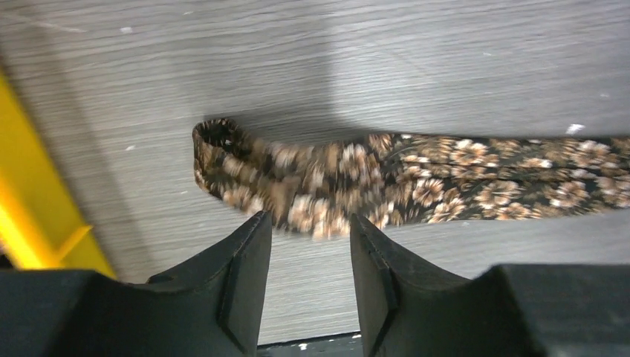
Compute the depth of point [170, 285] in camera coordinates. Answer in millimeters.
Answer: Approximately 65 millimeters.
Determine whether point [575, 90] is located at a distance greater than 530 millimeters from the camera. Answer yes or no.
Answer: No.
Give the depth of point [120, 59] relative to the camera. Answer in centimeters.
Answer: Its depth is about 18.6 centimeters.
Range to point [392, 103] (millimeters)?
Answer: The camera is 214 millimeters from point [392, 103].
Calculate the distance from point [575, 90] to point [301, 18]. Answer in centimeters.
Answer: Close to 19.5 centimeters.
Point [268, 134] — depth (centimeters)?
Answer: Maybe 21.6 centimeters.
